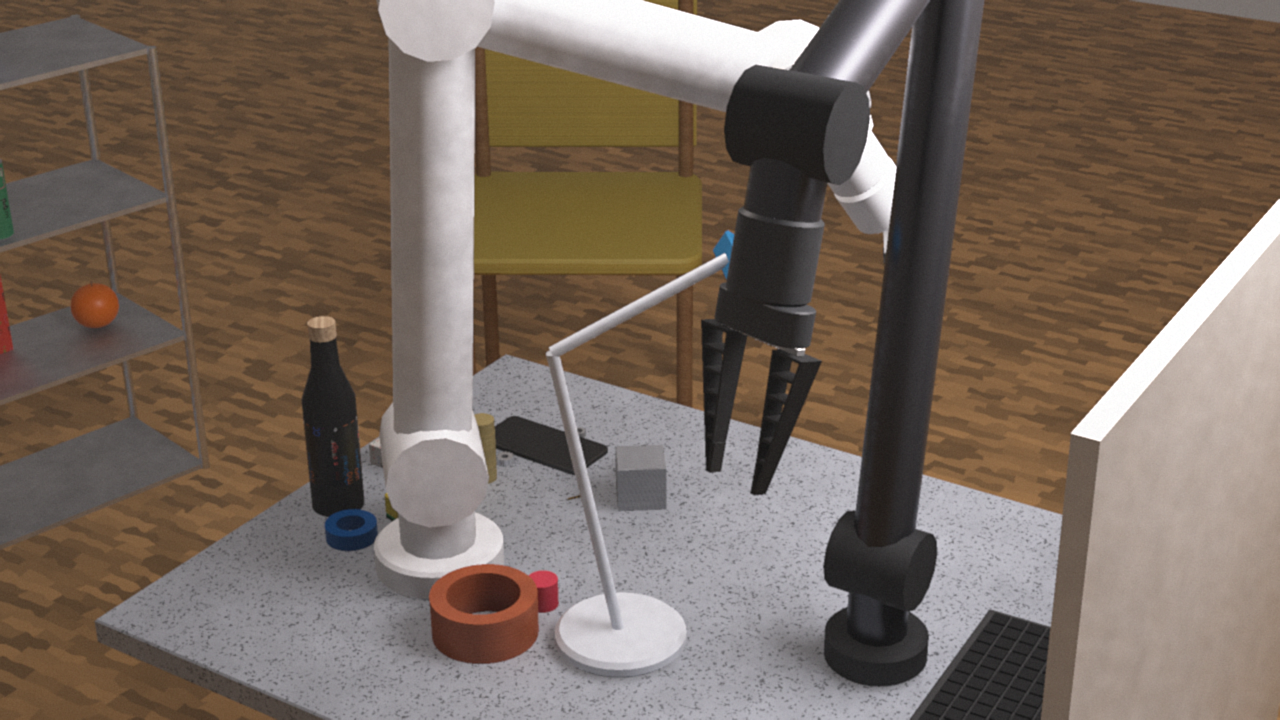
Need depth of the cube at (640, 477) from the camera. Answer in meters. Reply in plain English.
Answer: About 2.15 metres from the camera.
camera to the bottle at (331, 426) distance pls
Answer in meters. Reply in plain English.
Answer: Roughly 2.11 metres from the viewpoint.
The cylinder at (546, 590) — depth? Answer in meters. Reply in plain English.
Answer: It's roughly 1.98 metres from the lens.
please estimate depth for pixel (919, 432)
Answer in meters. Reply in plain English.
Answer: Looks like 1.79 metres.
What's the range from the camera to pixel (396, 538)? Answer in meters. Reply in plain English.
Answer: About 2.06 metres from the camera.
